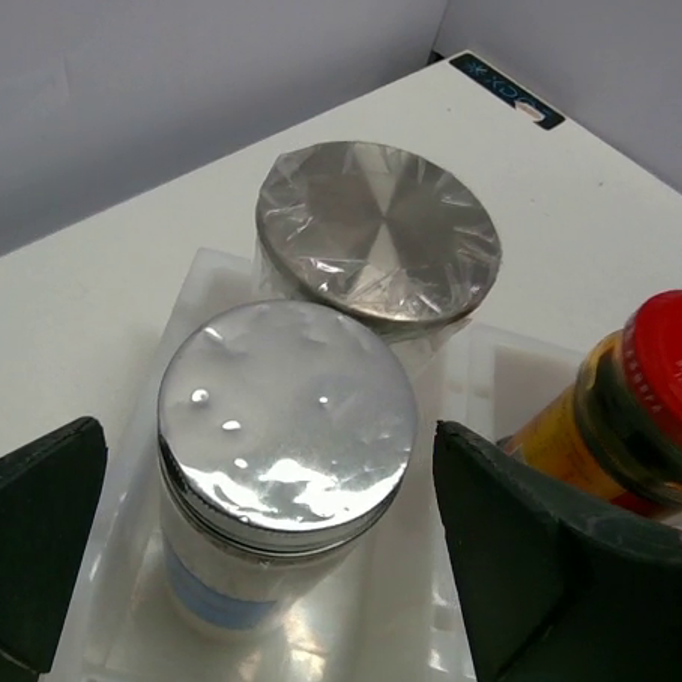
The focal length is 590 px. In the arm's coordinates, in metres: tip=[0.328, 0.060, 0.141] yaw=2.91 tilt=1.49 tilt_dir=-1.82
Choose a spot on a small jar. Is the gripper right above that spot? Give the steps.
Small jar: at (664, 427)
Going straight down, the gripper lands at: (266, 432)
Gap right in the image ≈ 0.117 m
Gap up in the image ≈ 0.012 m
Image right, in the arm's axes = (cos(yaw), sin(yaw)) = (cos(2.91), sin(2.91)) = (-0.973, 0.230)
Image up, in the arm's axes = (-sin(yaw), cos(yaw)) = (-0.230, -0.973)
Move = gap right × image right + gap up × image up = 0.117 × (-0.973, 0.230) + 0.012 × (-0.230, -0.973) = (-0.117, 0.015) m
Goal = tip + move = (0.328, 0.060) + (-0.117, 0.015) = (0.211, 0.075) m
Length of the move = √((-0.117)² + 0.015²) = 0.118 m
Lined up (within 0.02 m)? 0.118 ≥ 0.02, so no
